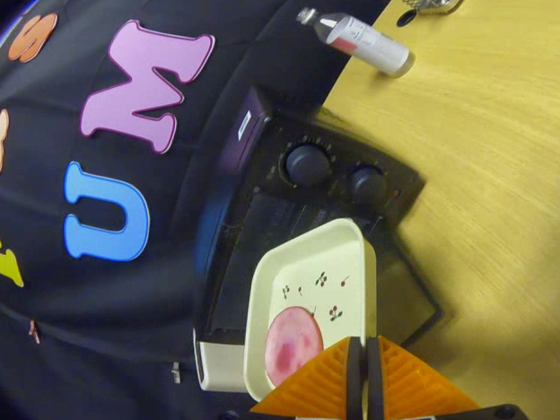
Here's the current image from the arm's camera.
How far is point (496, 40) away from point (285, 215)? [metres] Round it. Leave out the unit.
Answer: 0.34
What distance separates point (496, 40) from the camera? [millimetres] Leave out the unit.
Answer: 218
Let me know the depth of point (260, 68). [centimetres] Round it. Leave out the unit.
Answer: 69
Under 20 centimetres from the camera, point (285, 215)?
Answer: nope
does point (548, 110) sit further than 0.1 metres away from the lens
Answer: yep
